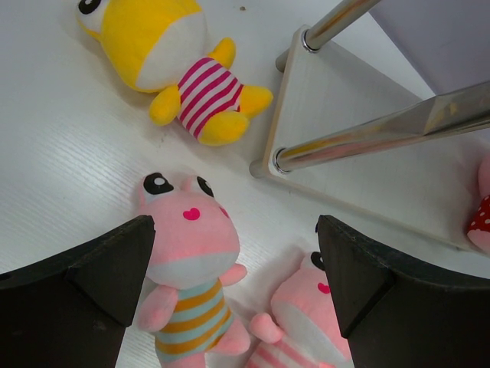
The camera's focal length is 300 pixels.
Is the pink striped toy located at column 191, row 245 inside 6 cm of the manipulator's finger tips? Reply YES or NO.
NO
